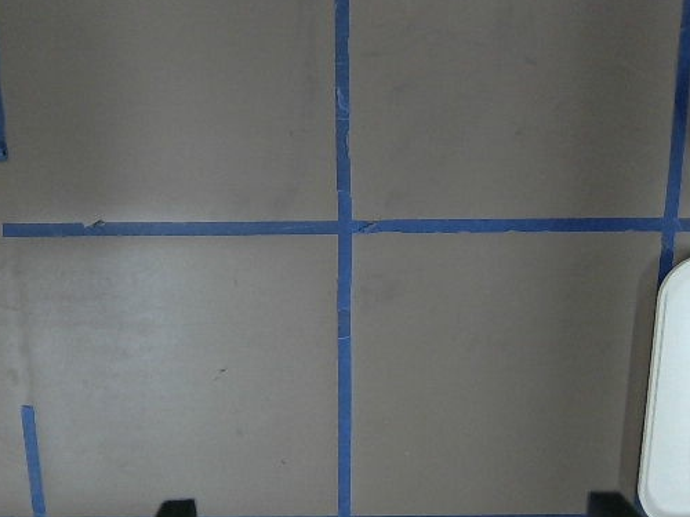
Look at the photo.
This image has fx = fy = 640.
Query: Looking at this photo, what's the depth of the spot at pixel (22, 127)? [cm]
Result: The depth is 45.4 cm.
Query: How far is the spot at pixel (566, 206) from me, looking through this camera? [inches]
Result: Roughly 18.4 in from the viewpoint.
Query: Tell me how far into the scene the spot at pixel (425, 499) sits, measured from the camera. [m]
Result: About 0.509 m from the camera.
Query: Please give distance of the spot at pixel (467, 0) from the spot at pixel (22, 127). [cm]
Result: Approximately 32.1 cm.
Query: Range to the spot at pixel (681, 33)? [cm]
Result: I'd estimate 44.6 cm.
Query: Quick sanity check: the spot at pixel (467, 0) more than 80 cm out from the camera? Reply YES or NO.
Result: NO
